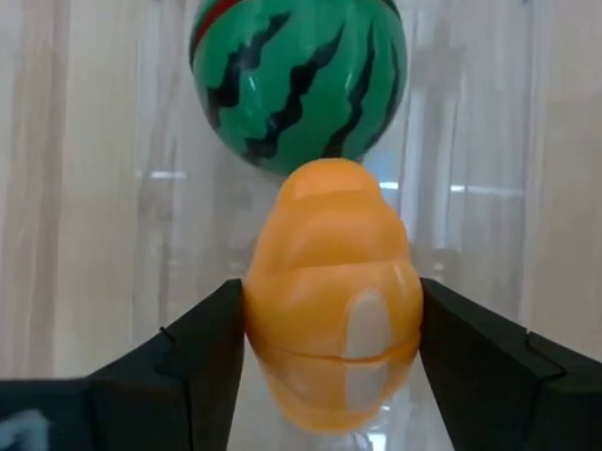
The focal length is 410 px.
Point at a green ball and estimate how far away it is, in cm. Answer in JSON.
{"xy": [297, 60], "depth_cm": 9.3}
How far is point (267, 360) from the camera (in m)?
0.092
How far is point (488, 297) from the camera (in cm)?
15.0
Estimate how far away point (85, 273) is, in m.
0.160
